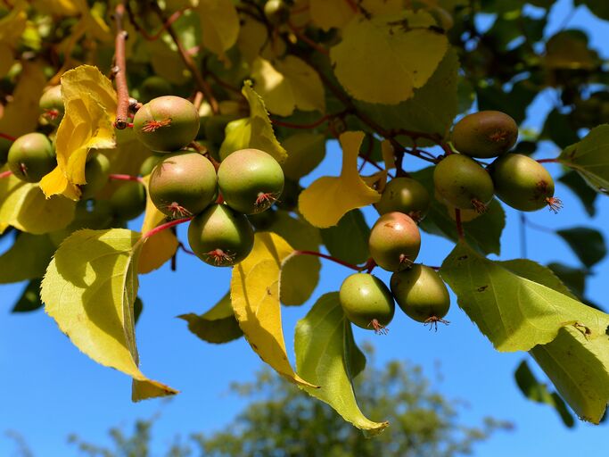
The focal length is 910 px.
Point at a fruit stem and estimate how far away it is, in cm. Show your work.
Location: (164, 227)
Opposite edges: (142, 236), (192, 218)
Size in the image = sqrt((192 - 142)^2 + (236 - 218)^2) = 53 px
Physical size: about 2.0 cm
Distance = focal length * physical size / size in the image = 910 * 2.0 / 53 = 34.3 cm
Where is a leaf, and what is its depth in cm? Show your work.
Location: (100, 300)
Opposite edges: (77, 232), (134, 400)
Size in the image = sqrt((134 - 77)^2 + (400 - 232)^2) = 177 px
Physical size: about 6.1 cm
Distance = focal length * physical size / size in the image = 910 * 6.1 / 177 = 31.4 cm
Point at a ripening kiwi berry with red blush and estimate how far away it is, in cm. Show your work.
Location: (167, 123)
Opposite edges: (134, 128), (198, 118)
Size in the image = sqrt((198 - 134)^2 + (128 - 118)^2) = 65 px
Physical size: about 2.2 cm
Distance = focal length * physical size / size in the image = 910 * 2.2 / 65 = 30.8 cm
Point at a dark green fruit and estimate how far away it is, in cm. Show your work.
Location: (523, 183)
Opposite edges: (493, 162), (561, 207)
Size in the image = sqrt((561 - 493)^2 + (207 - 162)^2) = 82 px
Physical size: about 3.0 cm
Distance = focal length * physical size / size in the image = 910 * 3.0 / 82 = 33.3 cm
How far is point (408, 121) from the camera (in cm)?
40.9
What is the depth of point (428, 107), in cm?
40.2
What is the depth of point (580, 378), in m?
0.330
